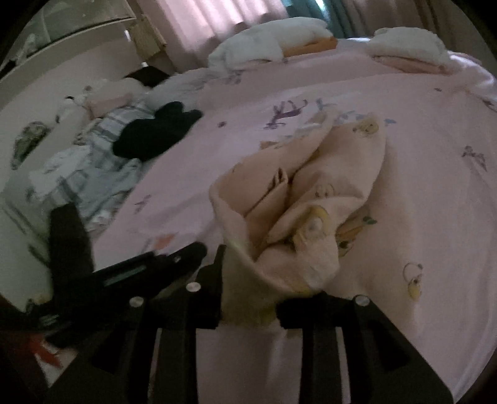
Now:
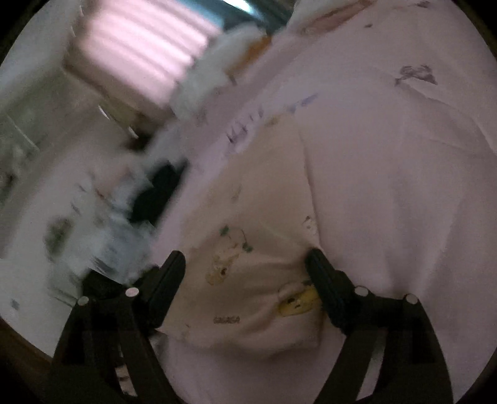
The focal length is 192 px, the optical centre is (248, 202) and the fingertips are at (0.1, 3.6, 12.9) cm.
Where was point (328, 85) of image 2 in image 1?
[405, 121]
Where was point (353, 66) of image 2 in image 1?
[426, 118]
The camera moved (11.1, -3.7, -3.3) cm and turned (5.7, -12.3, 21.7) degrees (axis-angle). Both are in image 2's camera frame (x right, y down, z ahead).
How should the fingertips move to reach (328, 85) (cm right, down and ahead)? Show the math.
Same point in image 1: (405, 121)
Lens distortion: too large to triangulate
Depth by eye ~ 18.8 cm
Right of the camera ~ 9.8 cm
Down from the camera ~ -14.4 cm
From the fingertips = (right, down, depth) - fingertips = (9.8, -14.4, 18.8) - (0.1, 3.6, 12.9) = (9.7, -18.0, 5.9) cm
Is that point where the fingertips would close? no
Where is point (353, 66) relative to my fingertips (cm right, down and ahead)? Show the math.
Same point in image 1: (426, 118)
Lens distortion: too large to triangulate
Depth by eye ~ 16.5 cm
Right of the camera ~ 12.9 cm
Down from the camera ~ -17.0 cm
From the fingertips = (right, down, depth) - fingertips = (12.9, -17.0, 16.5) - (0.1, 3.6, 12.9) = (12.8, -20.6, 3.6) cm
Is that point where the fingertips would close? no
